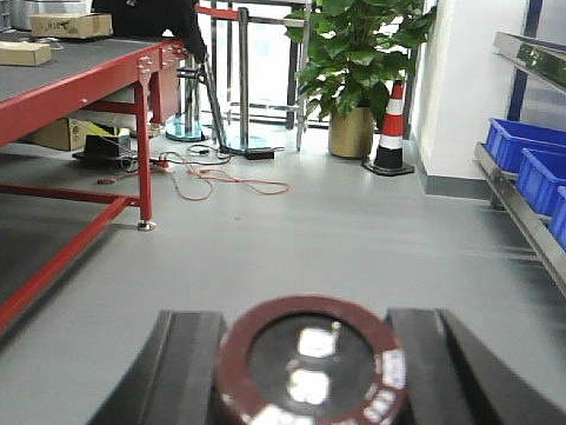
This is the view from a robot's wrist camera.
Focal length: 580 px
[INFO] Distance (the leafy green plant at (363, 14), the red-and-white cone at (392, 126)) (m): 0.62
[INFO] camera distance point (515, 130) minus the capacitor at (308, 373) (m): 2.50
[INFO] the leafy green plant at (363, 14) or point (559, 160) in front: point (559, 160)
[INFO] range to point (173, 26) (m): 2.63
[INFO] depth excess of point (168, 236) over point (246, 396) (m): 2.42
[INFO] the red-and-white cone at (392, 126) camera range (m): 3.22
